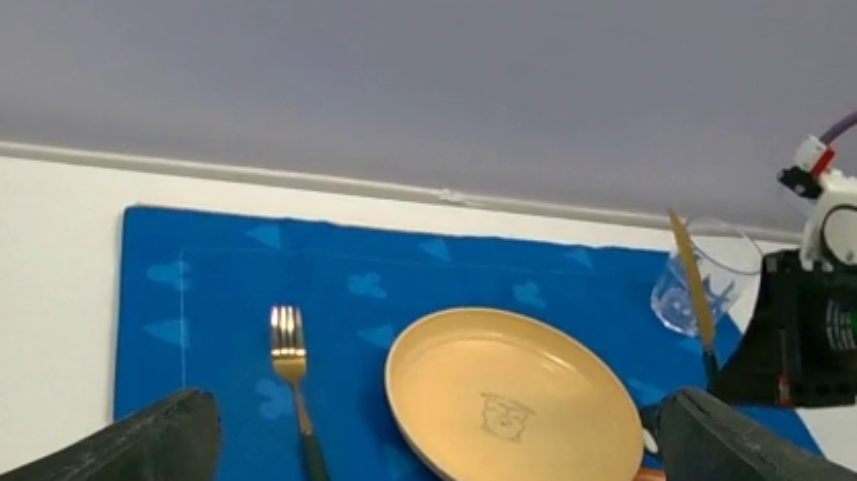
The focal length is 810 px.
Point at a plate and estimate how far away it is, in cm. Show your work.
Position in the image: (508, 405)
Edges: (390, 351), (633, 473)
Apparent size = sqrt((633 - 390)**2 + (473 - 351)**2) = 272 px
True size ~ 19.6 cm
Distance = focal length * true size / apparent size = 810 * 19.6 / 272 = 58.4 cm
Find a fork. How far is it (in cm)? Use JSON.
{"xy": [284, 323], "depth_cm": 59.4}
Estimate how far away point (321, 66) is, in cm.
69.5
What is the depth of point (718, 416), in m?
0.123
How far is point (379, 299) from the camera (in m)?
0.655
